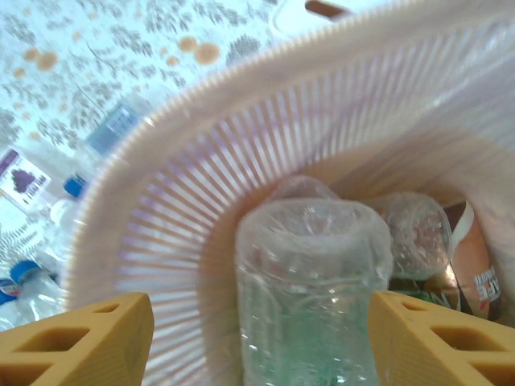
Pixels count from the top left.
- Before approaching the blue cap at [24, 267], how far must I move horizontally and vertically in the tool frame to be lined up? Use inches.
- 12.0 inches left / 7.7 inches down.
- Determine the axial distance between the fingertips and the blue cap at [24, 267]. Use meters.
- Roughly 0.254 meters.
